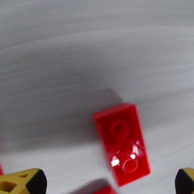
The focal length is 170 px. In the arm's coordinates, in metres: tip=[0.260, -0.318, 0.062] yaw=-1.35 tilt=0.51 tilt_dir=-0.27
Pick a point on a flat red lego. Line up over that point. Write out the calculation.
Flat red lego: pixel (121, 142)
Going straight down, the gripper lands at: (91, 154)
Error right in the picture ≈ 0.019 m
Error up in the picture ≈ 0.016 m
Picture right, in the arm's axes = (cos(yaw), sin(yaw)) = (cos(-1.35), sin(-1.35)) = (0.219, -0.976)
Picture up, in the arm's axes = (-sin(yaw), cos(yaw)) = (0.976, 0.219)
Move = error right * picture right + error up * picture up = 0.019 * (0.219, -0.976) + 0.016 * (0.976, 0.219) = (0.020, -0.015) m
New position = tip + move = (0.260, -0.318) + (0.020, -0.015) = (0.280, -0.333) m
Distance to move = sqrt(0.020^2 + (-0.015)^2) = 0.025 m
Lined up already (within 0.02 m)? 0.025 >= 0.02, so no
